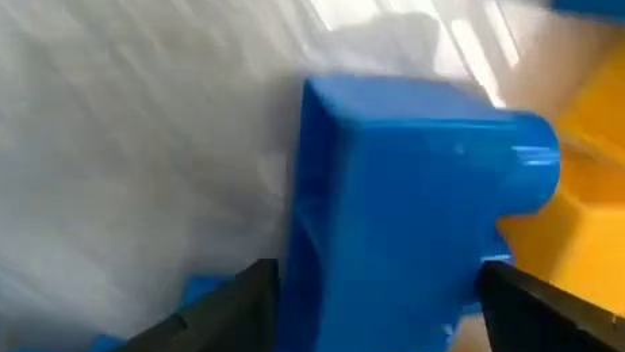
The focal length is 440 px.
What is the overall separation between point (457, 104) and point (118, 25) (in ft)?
0.248

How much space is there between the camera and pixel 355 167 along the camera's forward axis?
85mm

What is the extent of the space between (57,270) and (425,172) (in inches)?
3.97

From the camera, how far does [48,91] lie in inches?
3.99

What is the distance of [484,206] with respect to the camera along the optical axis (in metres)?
0.094

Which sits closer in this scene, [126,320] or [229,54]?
[229,54]

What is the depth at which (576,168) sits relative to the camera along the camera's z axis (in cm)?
11.5

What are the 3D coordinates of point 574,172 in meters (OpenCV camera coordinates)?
(0.070, -0.001, 0.113)

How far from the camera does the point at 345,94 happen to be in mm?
96

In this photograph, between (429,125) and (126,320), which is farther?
(126,320)

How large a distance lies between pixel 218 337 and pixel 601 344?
0.055 meters

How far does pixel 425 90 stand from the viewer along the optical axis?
4.12 inches

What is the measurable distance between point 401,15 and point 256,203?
2.40 inches

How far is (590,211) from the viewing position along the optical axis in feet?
0.331

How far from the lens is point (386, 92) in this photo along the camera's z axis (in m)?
0.099

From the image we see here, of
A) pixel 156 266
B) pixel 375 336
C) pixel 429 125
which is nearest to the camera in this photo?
pixel 429 125

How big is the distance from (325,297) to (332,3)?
67 millimetres

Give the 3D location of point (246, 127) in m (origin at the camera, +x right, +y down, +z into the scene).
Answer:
(-0.016, -0.012, 0.112)

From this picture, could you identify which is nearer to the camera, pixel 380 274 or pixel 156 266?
pixel 380 274

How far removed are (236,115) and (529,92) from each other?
80mm

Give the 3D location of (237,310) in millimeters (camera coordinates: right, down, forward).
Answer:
(-12, 22, 72)

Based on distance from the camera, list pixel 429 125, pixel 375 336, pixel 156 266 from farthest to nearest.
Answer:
pixel 156 266
pixel 375 336
pixel 429 125

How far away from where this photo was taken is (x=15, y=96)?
10.1cm
